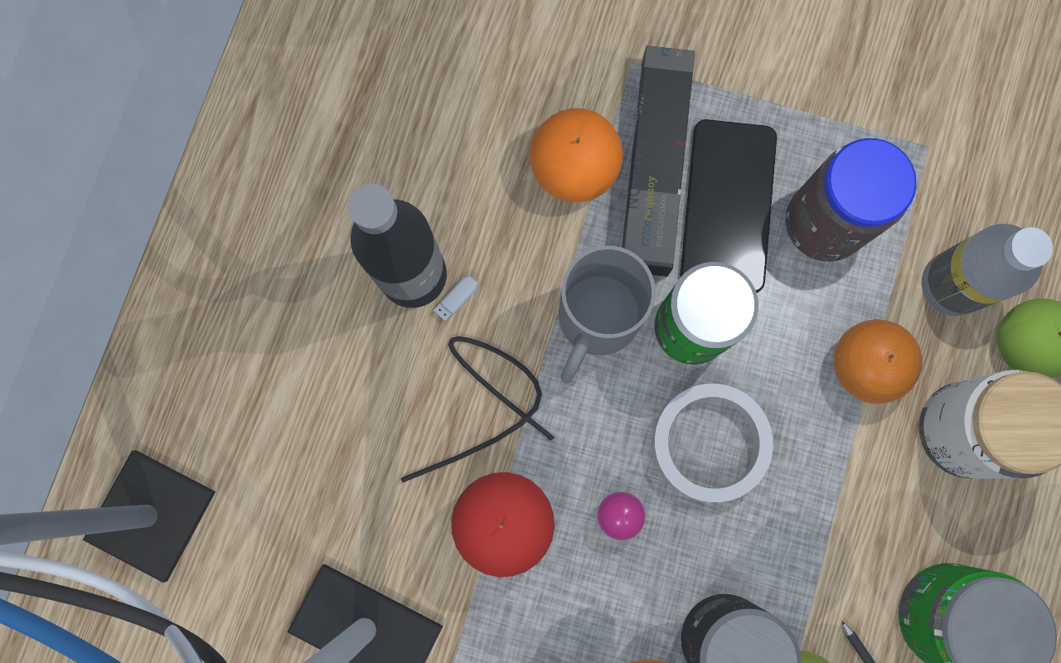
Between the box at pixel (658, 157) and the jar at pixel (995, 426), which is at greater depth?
the box

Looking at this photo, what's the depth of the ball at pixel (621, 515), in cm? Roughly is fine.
84 cm

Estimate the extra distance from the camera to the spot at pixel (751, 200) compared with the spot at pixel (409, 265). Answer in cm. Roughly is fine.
15 cm

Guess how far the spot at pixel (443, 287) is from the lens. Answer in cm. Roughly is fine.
91 cm

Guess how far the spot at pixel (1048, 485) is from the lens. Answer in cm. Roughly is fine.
89 cm

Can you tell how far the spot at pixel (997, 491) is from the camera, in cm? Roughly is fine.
89 cm

